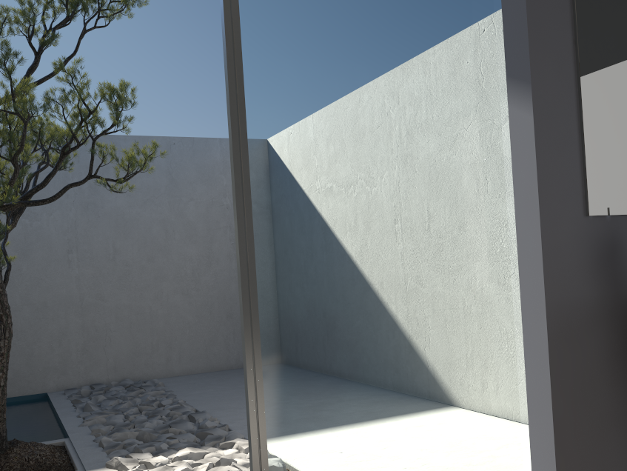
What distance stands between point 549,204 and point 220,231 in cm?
607

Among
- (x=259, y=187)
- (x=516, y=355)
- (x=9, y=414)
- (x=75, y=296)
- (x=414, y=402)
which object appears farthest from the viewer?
(x=75, y=296)

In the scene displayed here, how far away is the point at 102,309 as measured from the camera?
7.08 metres

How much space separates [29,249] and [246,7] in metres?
5.88

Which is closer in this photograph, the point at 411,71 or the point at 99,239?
the point at 411,71

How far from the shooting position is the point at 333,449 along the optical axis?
5.63 feet

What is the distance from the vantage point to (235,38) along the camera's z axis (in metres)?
1.67

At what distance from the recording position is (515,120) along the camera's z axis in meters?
2.02

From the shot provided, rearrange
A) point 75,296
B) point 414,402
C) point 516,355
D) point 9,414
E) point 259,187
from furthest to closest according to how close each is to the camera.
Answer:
point 75,296
point 9,414
point 516,355
point 414,402
point 259,187

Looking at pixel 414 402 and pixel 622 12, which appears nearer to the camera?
pixel 414 402

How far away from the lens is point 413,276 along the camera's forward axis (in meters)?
1.87

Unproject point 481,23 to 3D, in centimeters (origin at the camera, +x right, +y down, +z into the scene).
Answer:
(51, -64, 204)

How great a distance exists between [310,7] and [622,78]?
41.1 inches

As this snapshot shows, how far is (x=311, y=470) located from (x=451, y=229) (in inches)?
31.4

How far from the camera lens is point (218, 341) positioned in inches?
301

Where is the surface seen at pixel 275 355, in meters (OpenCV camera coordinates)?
(-0.10, 0.31, 1.66)

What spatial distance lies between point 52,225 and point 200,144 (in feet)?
6.29

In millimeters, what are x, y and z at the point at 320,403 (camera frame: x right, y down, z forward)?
(18, 445, 1709)

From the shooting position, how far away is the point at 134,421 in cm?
509

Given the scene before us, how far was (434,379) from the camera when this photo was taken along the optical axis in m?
1.87

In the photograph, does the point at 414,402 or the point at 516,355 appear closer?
the point at 414,402

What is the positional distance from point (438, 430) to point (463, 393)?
0.44 feet

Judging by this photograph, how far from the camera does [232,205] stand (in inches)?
309
